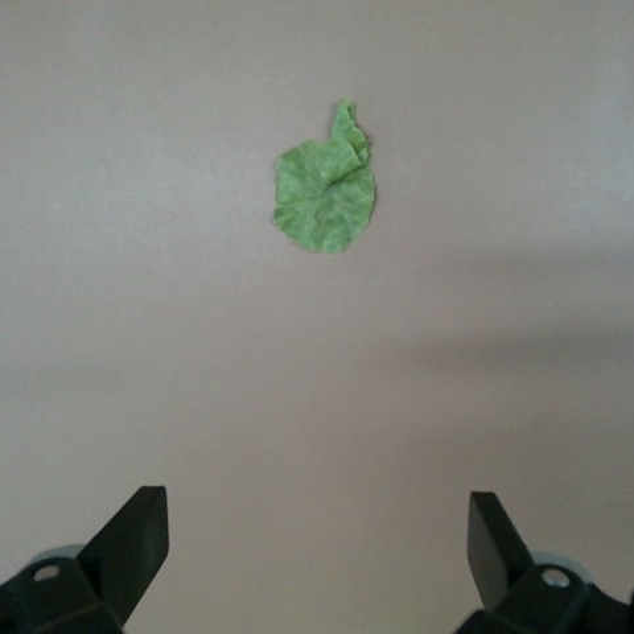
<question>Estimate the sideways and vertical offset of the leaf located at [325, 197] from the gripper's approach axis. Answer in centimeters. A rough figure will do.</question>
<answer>left by 2 / up by 16</answer>
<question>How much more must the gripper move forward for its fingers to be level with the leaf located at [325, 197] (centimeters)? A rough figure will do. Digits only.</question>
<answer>38</answer>
